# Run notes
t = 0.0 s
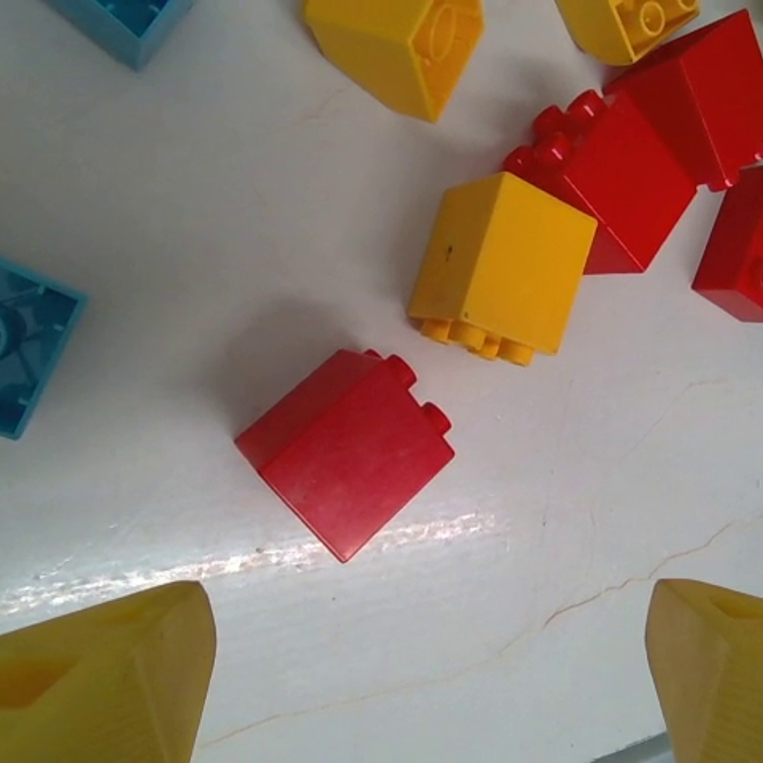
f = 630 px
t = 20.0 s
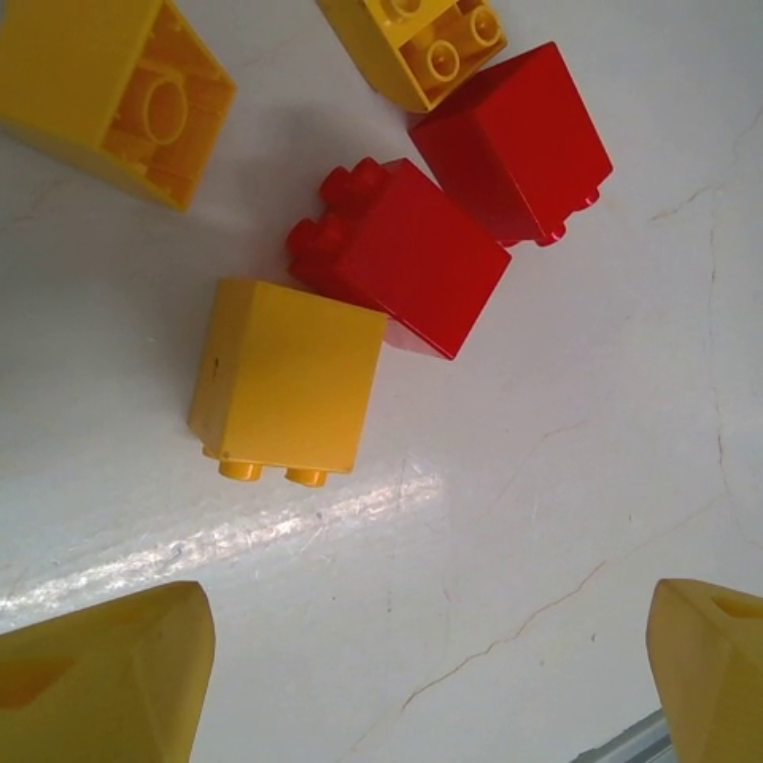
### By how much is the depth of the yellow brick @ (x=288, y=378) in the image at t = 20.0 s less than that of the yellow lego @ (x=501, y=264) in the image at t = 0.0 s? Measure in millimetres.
21 millimeters.

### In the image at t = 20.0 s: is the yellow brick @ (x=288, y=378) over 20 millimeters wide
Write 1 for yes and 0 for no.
1

